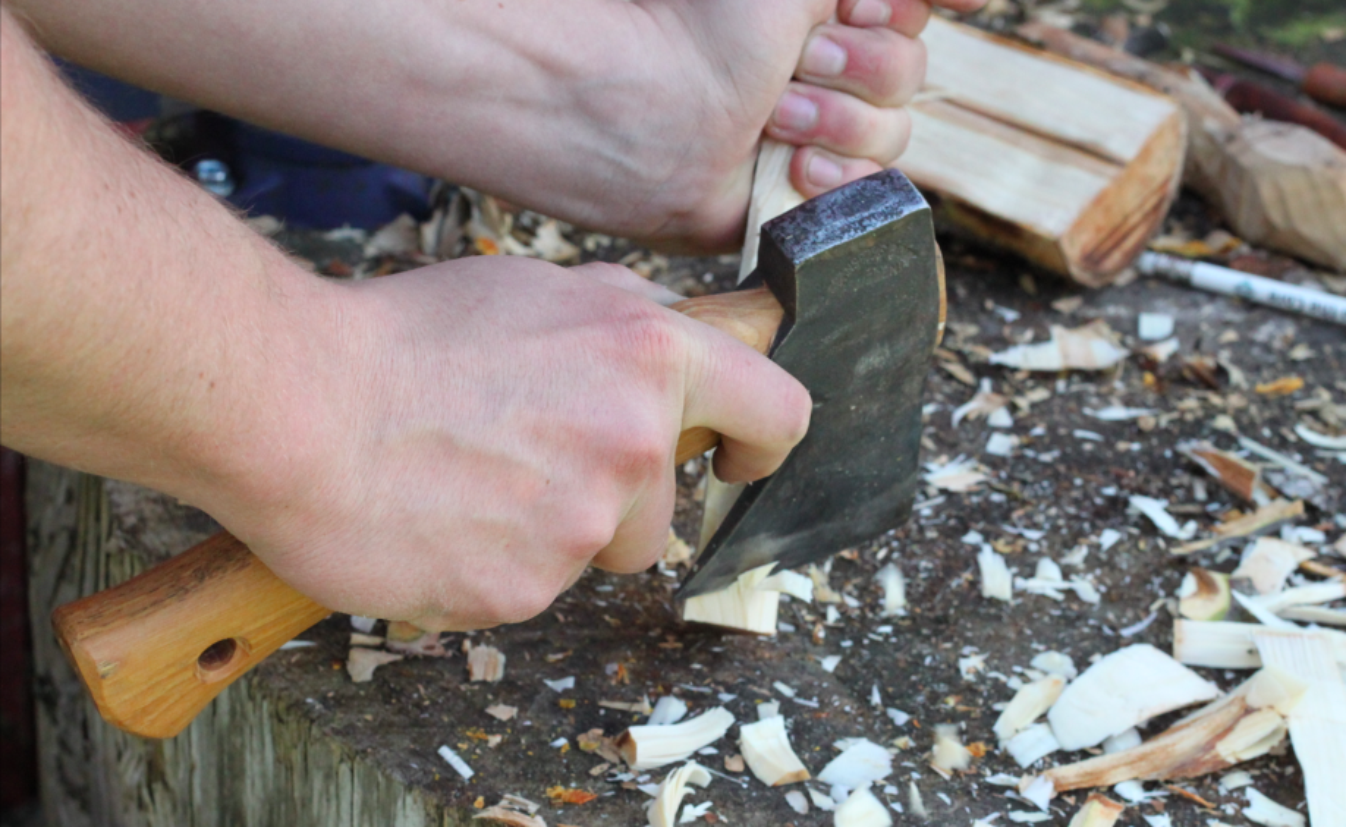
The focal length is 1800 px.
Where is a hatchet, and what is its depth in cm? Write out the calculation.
Pixel: (801, 513)
Endpoints: (90, 689), (940, 308)
Size in the image = √((940 − 90)² + (689 − 308)²) = 931 px
Physical size ≈ 30.4 cm
Distance = focal length × physical size ÷ size in the image = 1800 × 30.4 ÷ 931 = 58.8 cm
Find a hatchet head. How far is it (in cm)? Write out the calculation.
Pixel: (845, 373)
Endpoints: (792, 566), (892, 170)
Size in the image = √((892 − 792)² + (566 − 170)²) = 408 px
Physical size ≈ 13.8 cm
Distance = focal length × physical size ÷ size in the image = 1800 × 13.8 ÷ 408 = 60.9 cm
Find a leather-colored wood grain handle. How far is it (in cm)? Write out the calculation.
Pixel: (245, 600)
Endpoints: (87, 688), (779, 313)
Size in the image = √((779 − 87)² + (688 − 313)²) = 787 px
Physical size ≈ 23.5 cm
Distance = focal length × physical size ÷ size in the image = 1800 × 23.5 ÷ 787 = 53.7 cm
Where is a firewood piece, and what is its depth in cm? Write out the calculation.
Pixel: (1043, 154)
Endpoints: (925, 87), (1160, 219)
Size in the image = √((1160 − 925)² + (219 − 87)²) = 270 px
Physical size ≈ 13.5 cm
Distance = focal length × physical size ÷ size in the image = 1800 × 13.5 ÷ 270 = 90.0 cm
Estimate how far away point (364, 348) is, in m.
0.524
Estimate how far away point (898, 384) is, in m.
0.618
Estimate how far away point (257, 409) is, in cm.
49.7
